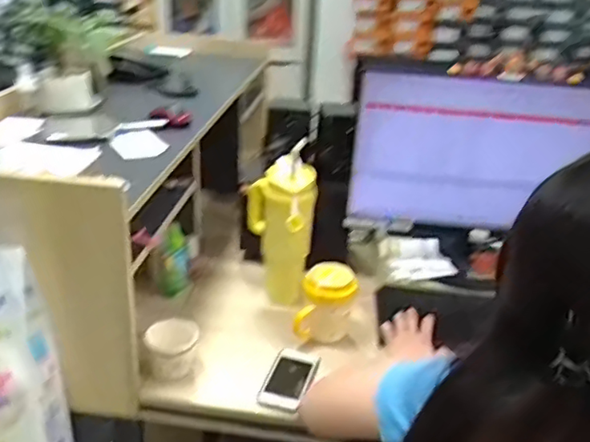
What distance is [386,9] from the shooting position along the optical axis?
253.8cm

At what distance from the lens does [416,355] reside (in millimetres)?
1085

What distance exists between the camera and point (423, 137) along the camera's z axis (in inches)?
46.90

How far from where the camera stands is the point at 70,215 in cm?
84.7

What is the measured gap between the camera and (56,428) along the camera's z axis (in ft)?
3.006

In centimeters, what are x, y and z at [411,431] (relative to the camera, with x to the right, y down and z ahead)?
(12.7, 23.1, 67.7)

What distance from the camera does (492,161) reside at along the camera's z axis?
119.8 cm

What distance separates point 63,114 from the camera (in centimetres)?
123.2

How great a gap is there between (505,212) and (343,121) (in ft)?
1.214

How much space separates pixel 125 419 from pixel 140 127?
0.525 metres

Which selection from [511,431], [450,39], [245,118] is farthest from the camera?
[450,39]

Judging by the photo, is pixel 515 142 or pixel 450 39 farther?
pixel 450 39

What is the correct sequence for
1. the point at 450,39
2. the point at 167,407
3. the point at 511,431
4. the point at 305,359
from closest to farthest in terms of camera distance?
1. the point at 511,431
2. the point at 167,407
3. the point at 305,359
4. the point at 450,39

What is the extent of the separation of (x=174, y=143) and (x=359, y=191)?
444mm

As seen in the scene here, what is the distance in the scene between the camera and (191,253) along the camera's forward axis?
1220mm

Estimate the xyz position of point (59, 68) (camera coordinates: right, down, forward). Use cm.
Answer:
(-46.3, -30.1, 120.8)

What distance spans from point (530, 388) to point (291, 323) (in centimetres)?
60.0

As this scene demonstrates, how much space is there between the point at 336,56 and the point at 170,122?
1.855m

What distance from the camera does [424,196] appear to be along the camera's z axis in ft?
4.205

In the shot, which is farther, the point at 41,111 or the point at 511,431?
the point at 41,111

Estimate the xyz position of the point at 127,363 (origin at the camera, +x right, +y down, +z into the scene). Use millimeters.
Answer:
(-256, 217, 937)

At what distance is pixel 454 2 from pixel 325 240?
1463 millimetres

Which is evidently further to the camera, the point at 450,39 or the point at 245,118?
the point at 450,39
